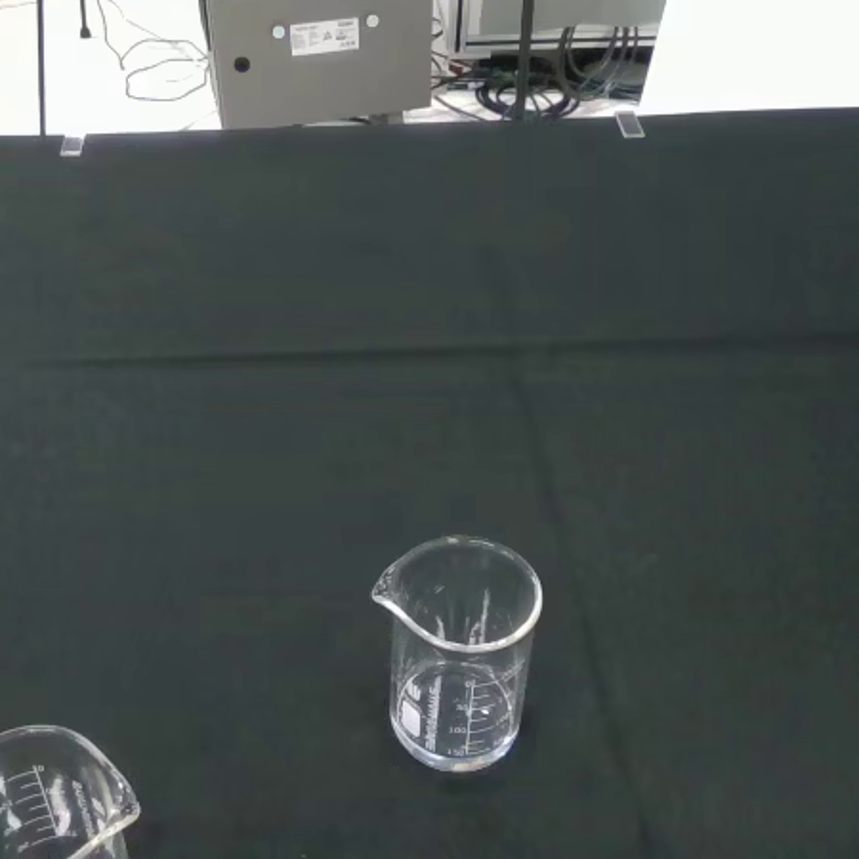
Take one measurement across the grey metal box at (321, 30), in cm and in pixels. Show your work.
Real span ~ 39.2 cm
Edges: (208, 39), (429, 22)
Apparent span = sqrt((429 - 208)**2 + (39 - 22)**2) = 222 px
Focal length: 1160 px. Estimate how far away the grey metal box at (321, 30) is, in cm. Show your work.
Depth = focal length * real span / apparent span = 1160 * 39.2 / 222 = 204.8 cm
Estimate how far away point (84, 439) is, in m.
0.742
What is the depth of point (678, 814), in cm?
54.3
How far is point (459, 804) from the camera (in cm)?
54.6
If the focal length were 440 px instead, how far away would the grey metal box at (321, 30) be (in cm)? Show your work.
Depth = focal length * real span / apparent span = 440 * 39.2 / 222 = 77.7 cm
